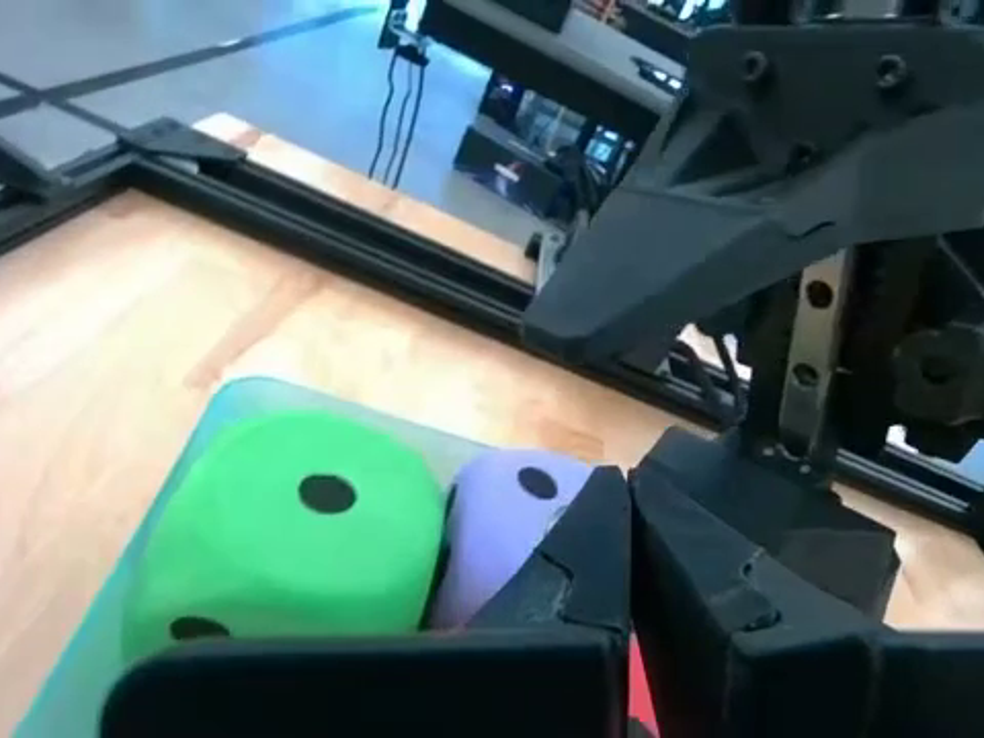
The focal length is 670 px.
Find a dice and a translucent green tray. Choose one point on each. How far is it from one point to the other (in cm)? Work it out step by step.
Dice: at (292, 552), depth ≈ 18.9 cm
Translucent green tray: at (72, 695), depth ≈ 15.6 cm
Offset across the image ≈ 4.7 cm
Depth offset = 18.9 - 15.6 = 3.3 cm
Total distance = √(offset across the image² + depth offset²) = √(4.7² + 3.3²) = 5.7 cm
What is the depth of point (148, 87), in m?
2.443
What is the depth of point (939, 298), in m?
0.135
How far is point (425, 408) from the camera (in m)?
0.395
